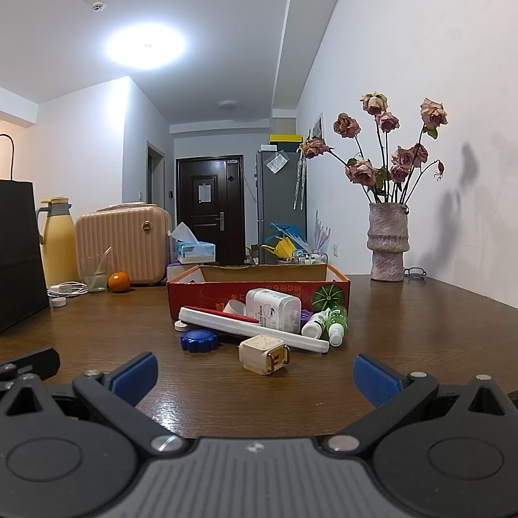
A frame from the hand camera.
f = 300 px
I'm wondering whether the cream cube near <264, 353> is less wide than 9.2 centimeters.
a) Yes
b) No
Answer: a)
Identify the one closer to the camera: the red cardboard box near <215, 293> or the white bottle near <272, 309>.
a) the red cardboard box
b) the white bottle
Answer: b)
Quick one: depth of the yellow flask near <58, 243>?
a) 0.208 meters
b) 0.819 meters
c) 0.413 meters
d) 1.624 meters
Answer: b)
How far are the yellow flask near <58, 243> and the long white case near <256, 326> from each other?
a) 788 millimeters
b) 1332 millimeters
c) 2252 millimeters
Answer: a)
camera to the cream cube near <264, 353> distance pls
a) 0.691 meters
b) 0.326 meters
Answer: b)
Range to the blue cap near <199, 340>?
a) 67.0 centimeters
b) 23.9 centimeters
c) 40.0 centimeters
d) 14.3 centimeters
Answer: c)
